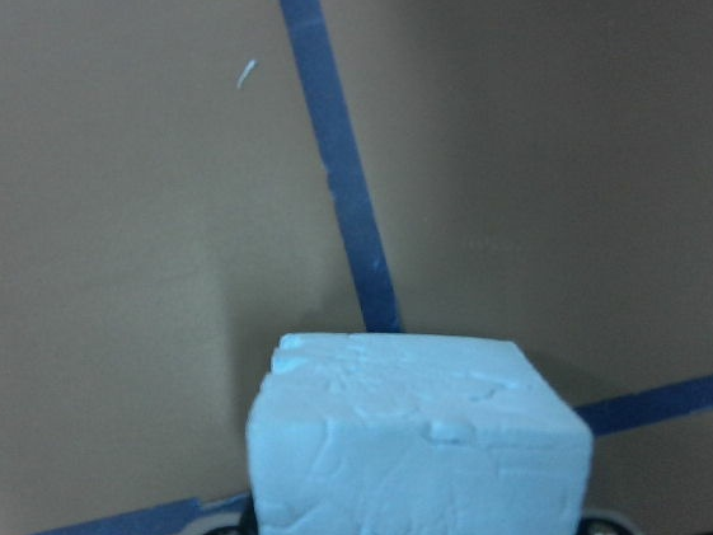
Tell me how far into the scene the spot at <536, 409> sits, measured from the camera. 0.115m
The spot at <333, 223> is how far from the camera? 0.160m
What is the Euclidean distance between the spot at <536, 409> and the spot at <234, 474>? 0.096m
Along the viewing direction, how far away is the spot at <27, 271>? 0.163m
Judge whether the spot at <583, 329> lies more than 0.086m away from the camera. Yes
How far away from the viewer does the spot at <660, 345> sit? 0.164m
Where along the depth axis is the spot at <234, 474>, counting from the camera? 0.171m
